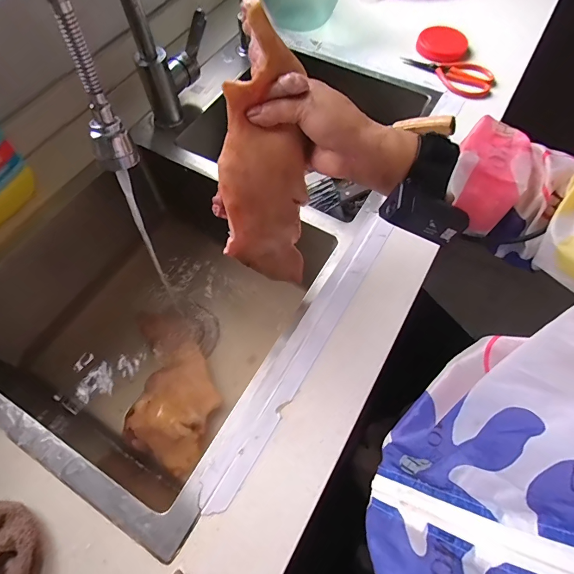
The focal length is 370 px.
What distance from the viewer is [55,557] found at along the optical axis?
339 millimetres

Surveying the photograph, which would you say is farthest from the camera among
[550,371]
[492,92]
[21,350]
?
[492,92]

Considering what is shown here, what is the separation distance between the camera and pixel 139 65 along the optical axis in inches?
19.96

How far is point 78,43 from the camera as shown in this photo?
0.29 m

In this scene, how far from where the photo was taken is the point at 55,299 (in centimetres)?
59.7

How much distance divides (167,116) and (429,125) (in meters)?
0.39

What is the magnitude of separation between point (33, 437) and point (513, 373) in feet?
1.46

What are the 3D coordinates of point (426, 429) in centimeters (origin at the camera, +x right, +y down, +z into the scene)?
(13.0, 13.3, 34.5)

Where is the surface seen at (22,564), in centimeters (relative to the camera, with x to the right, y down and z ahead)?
(-22.5, 23.5, 31.5)

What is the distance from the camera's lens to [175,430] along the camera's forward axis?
52.4 centimetres

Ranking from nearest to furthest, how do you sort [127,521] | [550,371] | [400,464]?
[550,371]
[400,464]
[127,521]

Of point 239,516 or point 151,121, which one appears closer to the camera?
point 239,516

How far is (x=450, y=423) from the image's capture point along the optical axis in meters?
0.31

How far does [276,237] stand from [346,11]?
623 mm

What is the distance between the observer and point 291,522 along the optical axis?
35.0 centimetres

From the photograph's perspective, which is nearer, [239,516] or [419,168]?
[419,168]

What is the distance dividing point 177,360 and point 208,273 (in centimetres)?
15.4

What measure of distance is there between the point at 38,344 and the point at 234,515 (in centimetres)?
43.4

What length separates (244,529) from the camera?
346 millimetres

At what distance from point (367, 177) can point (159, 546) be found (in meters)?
0.39

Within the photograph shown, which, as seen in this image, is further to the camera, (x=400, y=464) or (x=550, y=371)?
(x=400, y=464)

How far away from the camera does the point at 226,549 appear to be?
1.110ft

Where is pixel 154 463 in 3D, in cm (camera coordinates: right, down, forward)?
(-18.9, 25.1, 52.8)
